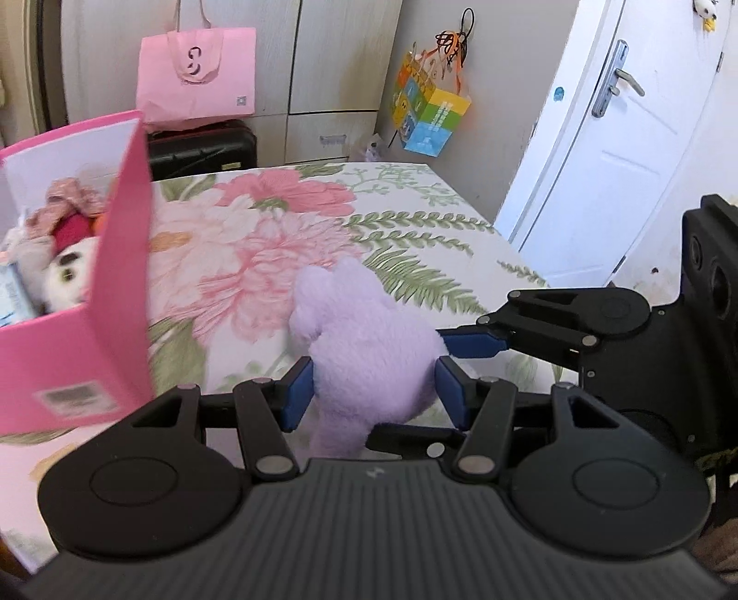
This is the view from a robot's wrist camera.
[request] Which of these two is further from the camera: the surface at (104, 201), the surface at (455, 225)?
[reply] The surface at (455, 225)
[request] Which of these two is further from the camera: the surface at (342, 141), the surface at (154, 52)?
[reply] The surface at (342, 141)
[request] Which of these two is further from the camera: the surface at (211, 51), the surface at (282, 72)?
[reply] The surface at (282, 72)
